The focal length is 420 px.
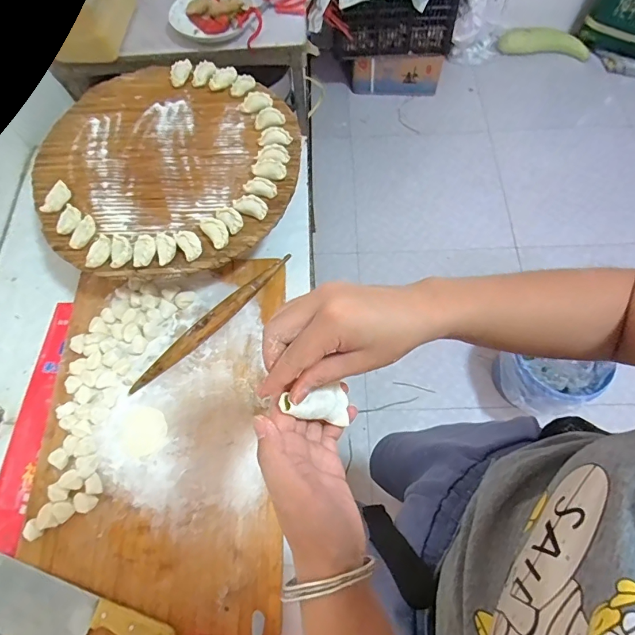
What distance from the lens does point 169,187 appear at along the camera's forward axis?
0.709 metres

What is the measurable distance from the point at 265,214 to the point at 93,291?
35.3 cm

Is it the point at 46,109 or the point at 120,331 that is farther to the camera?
the point at 46,109

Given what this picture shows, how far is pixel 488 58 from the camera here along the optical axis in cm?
208.9

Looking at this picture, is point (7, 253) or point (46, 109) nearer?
point (7, 253)

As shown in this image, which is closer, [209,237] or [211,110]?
[209,237]

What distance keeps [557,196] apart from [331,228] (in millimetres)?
912

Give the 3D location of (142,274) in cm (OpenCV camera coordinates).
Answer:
(-27.1, -6.6, 64.6)

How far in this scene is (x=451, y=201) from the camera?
1.662 m

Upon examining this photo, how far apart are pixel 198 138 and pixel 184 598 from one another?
0.724m

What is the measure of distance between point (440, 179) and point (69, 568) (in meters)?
1.702

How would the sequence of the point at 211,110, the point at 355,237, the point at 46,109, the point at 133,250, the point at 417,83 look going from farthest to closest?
the point at 417,83 → the point at 355,237 → the point at 46,109 → the point at 211,110 → the point at 133,250

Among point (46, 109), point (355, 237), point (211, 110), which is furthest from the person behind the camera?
point (355, 237)

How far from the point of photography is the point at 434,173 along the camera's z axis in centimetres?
175.5

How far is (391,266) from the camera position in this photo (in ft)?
5.074

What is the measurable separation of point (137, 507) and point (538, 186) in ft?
5.877

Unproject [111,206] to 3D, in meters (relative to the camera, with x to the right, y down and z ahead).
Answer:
(-0.343, -0.184, 0.692)

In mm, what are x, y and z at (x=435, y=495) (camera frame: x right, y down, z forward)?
(122, 184, 432)

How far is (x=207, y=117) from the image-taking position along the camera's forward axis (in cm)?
77.9

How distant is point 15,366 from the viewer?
2.350 feet

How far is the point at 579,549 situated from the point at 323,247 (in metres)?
1.468

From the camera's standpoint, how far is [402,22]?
1.702 metres

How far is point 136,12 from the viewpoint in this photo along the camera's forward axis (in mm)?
1057
